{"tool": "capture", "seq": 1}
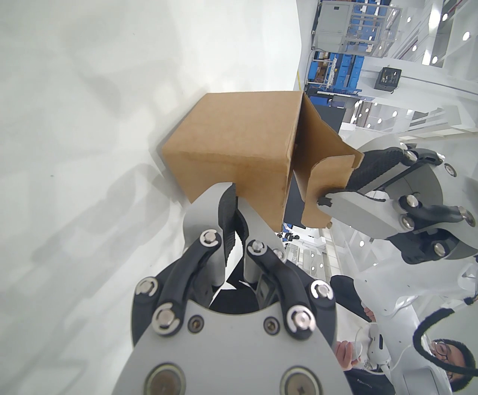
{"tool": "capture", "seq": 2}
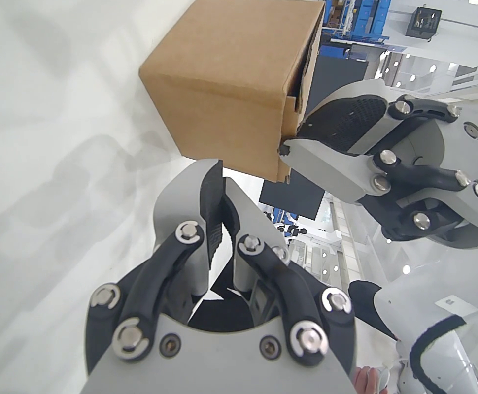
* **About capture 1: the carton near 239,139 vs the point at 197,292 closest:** the point at 197,292
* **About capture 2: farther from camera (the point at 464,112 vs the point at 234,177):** the point at 234,177
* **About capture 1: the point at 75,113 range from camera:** 0.07 m
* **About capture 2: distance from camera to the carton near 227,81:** 0.11 m
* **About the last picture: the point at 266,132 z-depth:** 0.13 m
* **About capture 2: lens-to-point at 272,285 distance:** 0.08 m
